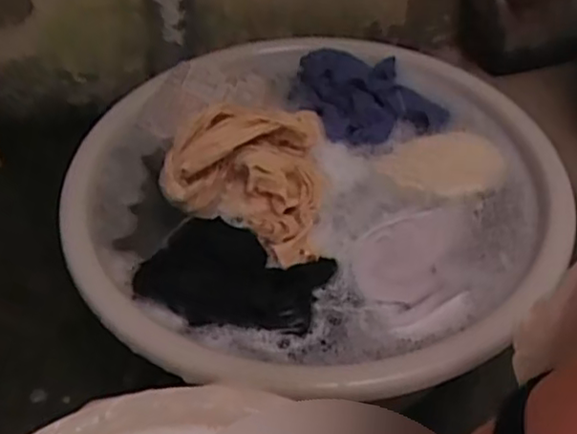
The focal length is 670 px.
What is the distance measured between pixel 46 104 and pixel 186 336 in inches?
23.66

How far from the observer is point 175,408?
1.522ft

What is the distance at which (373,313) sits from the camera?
0.580 metres

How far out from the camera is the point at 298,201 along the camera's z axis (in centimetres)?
65.9

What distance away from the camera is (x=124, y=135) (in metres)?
0.733

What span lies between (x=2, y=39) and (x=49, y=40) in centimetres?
6.1

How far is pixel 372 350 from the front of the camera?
55.3 cm

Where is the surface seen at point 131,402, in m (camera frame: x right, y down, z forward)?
(-0.108, 0.128, 0.462)

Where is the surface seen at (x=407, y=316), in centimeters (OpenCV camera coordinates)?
(10.3, 8.6, 57.7)

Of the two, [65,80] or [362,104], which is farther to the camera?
[65,80]

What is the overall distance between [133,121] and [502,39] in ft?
2.354

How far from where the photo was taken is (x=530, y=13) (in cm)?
114.1

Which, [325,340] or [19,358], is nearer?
[325,340]

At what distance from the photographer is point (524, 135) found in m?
0.736

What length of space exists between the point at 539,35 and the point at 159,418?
1.002 metres

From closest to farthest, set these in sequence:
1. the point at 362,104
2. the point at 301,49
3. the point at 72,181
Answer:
the point at 72,181, the point at 362,104, the point at 301,49

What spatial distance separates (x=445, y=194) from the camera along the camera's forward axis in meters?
0.685

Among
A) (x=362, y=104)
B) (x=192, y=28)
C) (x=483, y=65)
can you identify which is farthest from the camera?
(x=483, y=65)

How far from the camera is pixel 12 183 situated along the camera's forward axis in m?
1.019

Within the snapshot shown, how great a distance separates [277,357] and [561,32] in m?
0.938

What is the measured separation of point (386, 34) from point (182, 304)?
0.846 m

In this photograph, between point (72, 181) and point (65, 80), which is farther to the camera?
point (65, 80)

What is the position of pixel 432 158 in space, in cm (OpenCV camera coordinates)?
(15.4, -6.3, 71.7)
